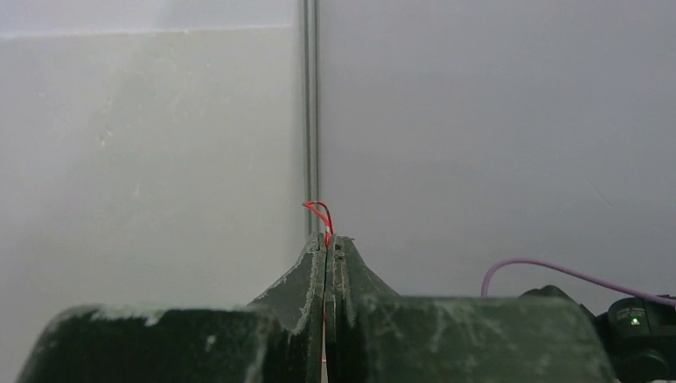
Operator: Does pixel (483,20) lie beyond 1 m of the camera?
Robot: no
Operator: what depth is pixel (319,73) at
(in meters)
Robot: It's roughly 0.819 m from the lens.
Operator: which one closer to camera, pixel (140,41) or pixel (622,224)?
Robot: Looks like pixel (140,41).
